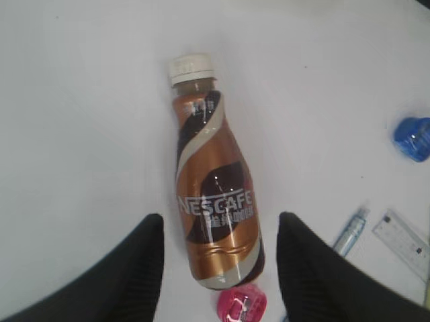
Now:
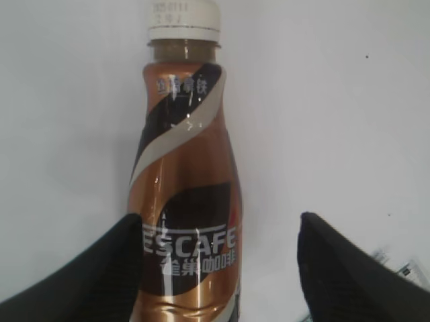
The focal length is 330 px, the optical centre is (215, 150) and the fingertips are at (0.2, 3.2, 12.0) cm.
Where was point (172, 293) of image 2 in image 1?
[216, 239]
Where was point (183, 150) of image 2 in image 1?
[206, 146]
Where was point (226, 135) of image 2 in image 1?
[231, 133]
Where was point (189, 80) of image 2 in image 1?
[202, 102]
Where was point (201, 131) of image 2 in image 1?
[216, 132]
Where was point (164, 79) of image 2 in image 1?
[187, 105]
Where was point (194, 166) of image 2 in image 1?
[215, 154]
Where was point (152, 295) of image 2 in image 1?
[204, 244]
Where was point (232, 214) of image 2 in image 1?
[246, 181]
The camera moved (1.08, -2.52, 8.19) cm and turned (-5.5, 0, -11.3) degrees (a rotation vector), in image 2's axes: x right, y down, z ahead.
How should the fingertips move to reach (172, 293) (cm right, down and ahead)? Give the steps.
In image 1: (216, 239)
Lens distortion: small
Corrected for the turn = (216, 239) rotated by (5.5, 0, 11.3) degrees = (202, 204)
Shift in y = 204 - 293 = -89 px
Pixels from centre = 204 - 150 = 54 px
Depth = (focal length × move down - pixels from centre × move ahead) / shift = (330 × (-2.52) - 54 × 8.19) / (-89) = (-831.6 - 442.26) / (-89) = -1273.86 / (-89) = 14.3 cm
Right of the camera = (x - centre x) × depth / focal length = (172 - 215) × 14.3 / 330 = -1.9 cm
Down from the camera = (y - centre y) × depth / focal length = (293 - 150) × 14.3 / 330 = 6.2 cm
From the fingertips = (right, down, depth) - fingertips = (-1.9, 6.2, 14.3) - (0.2, 3.2, 12.0) = (-2.1, 3.0, 2.3) cm
Would closing now pinch that exact spot? no
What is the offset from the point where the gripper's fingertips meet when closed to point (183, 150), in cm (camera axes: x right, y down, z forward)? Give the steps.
In image 1: (206, 146)
Lens distortion: small
Corrected for the turn = (206, 146) rotated by (5.5, 0, 11.3) degrees = (210, 113)
Shift in y = 113 - 150 = -37 px
Pixels from centre = 113 - 150 = -37 px
Depth = (focal length × move down - pixels from centre × move ahead) / shift = (330 × (-2.52) - (-37) × 8.19) / (-37) = (-831.6 - (-303.03)) / (-37) = -528.57 / (-37) = 14.3 cm
Right of the camera = (x - centre x) × depth / focal length = (183 - 215) × 14.3 / 330 = -1.4 cm
Down from the camera = (y - centre y) × depth / focal length = (150 - 150) × 14.3 / 330 = 0.0 cm
From the fingertips = (right, down, depth) - fingertips = (-1.4, 0.0, 14.3) - (0.2, 3.2, 12.0) = (-1.6, -3.2, 2.3) cm
Would closing now pinch that exact spot? no
